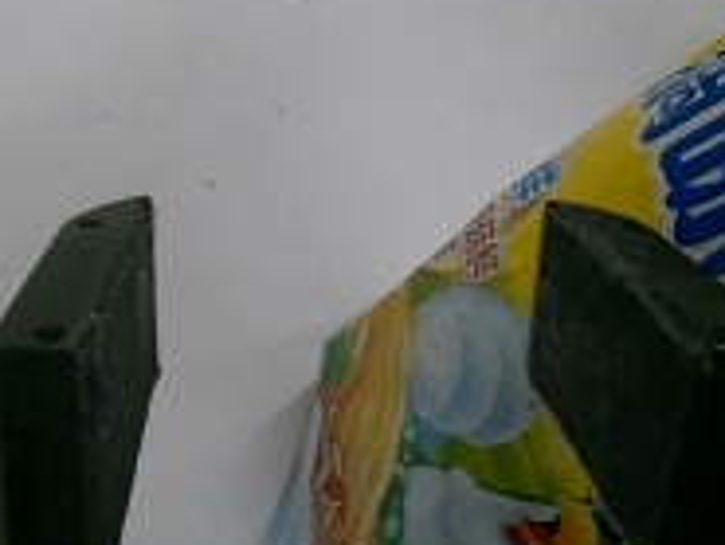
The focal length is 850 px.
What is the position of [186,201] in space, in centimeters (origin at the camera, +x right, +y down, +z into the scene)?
(-4.7, -1.9, 22.3)

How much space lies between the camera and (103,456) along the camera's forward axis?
80 mm

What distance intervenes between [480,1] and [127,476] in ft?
0.929

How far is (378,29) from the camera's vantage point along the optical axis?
296 mm

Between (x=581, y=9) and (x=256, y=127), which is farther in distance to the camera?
(x=581, y=9)

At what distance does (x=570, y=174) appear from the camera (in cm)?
14.2

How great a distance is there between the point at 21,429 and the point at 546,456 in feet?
0.267

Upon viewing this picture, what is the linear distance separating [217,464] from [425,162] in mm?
126

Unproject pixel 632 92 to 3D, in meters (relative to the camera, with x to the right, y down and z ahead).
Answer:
(0.107, -0.073, 0.354)

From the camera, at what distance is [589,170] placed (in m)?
0.138

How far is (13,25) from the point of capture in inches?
8.73

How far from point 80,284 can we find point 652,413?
5.6cm

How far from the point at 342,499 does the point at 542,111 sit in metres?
0.198

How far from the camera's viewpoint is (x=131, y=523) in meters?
0.175

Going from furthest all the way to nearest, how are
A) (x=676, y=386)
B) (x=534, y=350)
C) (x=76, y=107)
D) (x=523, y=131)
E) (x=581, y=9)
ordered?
(x=581, y=9)
(x=523, y=131)
(x=76, y=107)
(x=534, y=350)
(x=676, y=386)

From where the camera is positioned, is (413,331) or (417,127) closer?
(413,331)

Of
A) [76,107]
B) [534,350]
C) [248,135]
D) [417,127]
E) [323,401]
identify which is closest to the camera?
[534,350]

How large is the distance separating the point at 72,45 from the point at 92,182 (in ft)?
0.151

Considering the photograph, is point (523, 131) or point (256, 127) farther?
point (523, 131)

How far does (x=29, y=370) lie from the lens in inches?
2.85

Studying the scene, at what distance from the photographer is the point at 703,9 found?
417 millimetres

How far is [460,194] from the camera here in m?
0.276

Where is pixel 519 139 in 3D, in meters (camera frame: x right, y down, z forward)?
(0.053, -0.047, 0.304)
